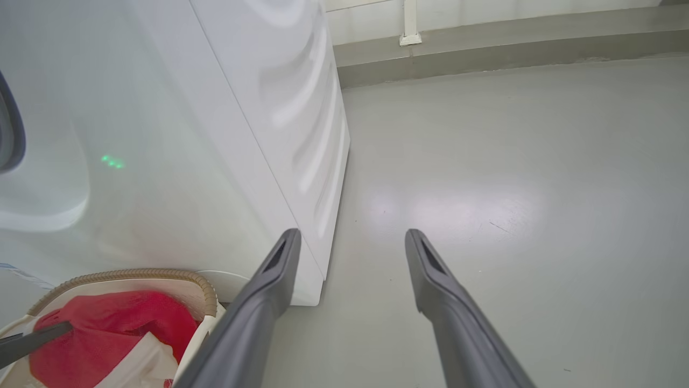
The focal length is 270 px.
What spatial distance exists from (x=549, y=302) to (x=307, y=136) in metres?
0.42

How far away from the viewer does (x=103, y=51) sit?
139mm

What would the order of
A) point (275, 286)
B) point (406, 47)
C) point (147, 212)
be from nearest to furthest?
point (275, 286) < point (147, 212) < point (406, 47)

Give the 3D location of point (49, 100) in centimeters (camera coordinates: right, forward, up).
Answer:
(-22.2, 18.8, 8.7)

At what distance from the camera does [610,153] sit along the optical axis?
1.757 ft

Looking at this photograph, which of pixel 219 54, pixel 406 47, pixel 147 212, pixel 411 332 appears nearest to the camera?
pixel 219 54

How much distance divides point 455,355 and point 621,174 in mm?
684

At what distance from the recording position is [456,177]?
0.57m

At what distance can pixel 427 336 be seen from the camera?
377mm

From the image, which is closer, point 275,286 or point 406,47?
point 275,286

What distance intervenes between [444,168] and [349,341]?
419 millimetres

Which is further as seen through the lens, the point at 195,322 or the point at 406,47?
the point at 406,47

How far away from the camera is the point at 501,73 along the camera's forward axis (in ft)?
2.74

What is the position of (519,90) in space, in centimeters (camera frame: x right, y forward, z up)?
(51.2, 75.1, 36.4)

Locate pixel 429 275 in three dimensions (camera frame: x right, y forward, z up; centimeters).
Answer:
(2.7, 8.2, -1.9)

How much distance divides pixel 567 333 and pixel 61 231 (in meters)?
0.66

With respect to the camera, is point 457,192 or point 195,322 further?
point 457,192

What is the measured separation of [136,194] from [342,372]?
329 mm

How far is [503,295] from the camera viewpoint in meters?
0.39

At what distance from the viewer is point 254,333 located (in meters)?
0.06

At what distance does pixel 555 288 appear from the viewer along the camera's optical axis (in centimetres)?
38.6

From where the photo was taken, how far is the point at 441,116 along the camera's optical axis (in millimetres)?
736

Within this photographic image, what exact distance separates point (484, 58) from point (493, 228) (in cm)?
66.7
